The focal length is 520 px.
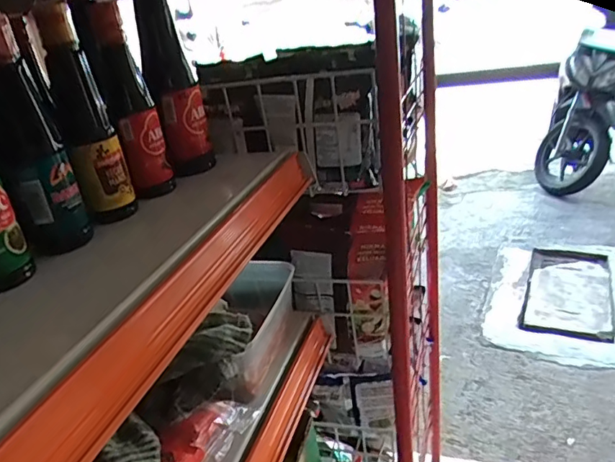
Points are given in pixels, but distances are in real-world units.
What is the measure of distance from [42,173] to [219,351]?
190 millimetres

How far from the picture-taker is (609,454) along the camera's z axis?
1435 millimetres

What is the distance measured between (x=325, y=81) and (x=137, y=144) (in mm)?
204

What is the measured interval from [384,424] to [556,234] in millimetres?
2207

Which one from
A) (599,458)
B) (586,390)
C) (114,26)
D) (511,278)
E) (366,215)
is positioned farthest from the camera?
(511,278)

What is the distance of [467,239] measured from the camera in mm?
2715

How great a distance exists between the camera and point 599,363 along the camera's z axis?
1.774m

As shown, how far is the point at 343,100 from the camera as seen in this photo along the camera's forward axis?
53.9cm

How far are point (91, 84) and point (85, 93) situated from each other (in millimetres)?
15

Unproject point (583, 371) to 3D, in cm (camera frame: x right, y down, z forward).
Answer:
(92.9, 47.2, 173.9)

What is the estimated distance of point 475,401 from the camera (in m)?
1.674

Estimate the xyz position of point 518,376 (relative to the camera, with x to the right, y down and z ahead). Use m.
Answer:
(0.718, 0.494, 1.758)

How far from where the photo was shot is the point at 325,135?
0.557 meters

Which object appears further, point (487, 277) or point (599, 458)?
point (487, 277)

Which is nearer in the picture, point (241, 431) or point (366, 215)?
point (241, 431)

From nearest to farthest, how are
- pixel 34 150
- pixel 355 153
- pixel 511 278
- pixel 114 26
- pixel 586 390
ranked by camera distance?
pixel 34 150
pixel 114 26
pixel 355 153
pixel 586 390
pixel 511 278

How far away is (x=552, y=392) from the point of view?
1.672m

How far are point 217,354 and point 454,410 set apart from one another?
4.627 feet

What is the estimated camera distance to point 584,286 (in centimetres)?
218.5

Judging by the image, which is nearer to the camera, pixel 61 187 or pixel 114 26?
pixel 61 187

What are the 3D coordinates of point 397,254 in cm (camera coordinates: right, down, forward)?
(10.4, 2.7, 60.3)

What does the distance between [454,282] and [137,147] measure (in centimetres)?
207.8

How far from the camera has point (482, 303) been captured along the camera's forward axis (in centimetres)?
217.8
